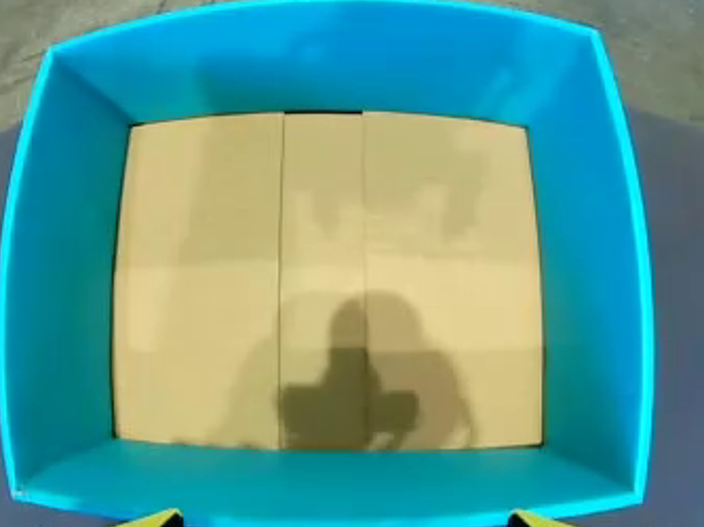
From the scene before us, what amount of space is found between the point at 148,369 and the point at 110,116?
218 millimetres

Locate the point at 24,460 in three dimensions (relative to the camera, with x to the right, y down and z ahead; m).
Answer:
(-0.199, 0.107, 0.194)

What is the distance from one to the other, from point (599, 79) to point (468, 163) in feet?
0.468

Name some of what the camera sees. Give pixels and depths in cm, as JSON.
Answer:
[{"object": "box", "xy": [331, 275], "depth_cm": 34.3}]

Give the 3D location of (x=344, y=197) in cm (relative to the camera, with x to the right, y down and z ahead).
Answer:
(-0.6, -5.3, 35.5)

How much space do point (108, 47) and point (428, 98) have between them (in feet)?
0.805

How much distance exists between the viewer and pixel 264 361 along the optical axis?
1.083 ft

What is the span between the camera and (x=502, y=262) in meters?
0.347

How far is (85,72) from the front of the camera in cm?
27.2

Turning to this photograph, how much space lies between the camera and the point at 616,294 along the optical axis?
0.233m

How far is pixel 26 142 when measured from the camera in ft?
0.735

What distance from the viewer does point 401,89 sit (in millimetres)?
336

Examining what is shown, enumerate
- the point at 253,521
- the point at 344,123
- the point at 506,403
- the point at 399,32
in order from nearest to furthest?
1. the point at 253,521
2. the point at 399,32
3. the point at 506,403
4. the point at 344,123

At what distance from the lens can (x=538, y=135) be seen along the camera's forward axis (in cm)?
34.6

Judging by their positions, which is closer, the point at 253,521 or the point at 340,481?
the point at 253,521

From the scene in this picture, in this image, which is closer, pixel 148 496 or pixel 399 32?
pixel 148 496

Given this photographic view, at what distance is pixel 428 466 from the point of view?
274 mm

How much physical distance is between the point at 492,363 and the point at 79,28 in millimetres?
1710
